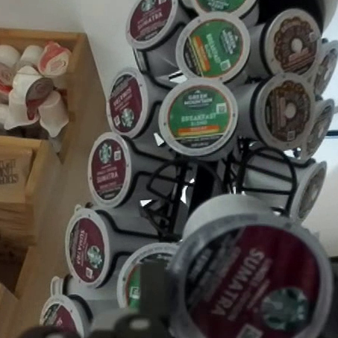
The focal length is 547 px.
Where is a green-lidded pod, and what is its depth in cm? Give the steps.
Location: (197, 118)
Edges: (159, 113), (237, 122)
Span in the image = √((237 - 159)² + (122 - 113)²) = 79 px
Actual span ≈ 5.0 cm
Depth = focal length × actual span / span in the image = 547 × 5.0 / 79 = 34.6 cm
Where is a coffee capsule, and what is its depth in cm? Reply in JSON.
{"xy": [252, 292], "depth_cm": 15.5}
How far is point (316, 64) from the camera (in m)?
0.394
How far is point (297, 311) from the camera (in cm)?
15.7
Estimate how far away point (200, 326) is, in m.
0.157
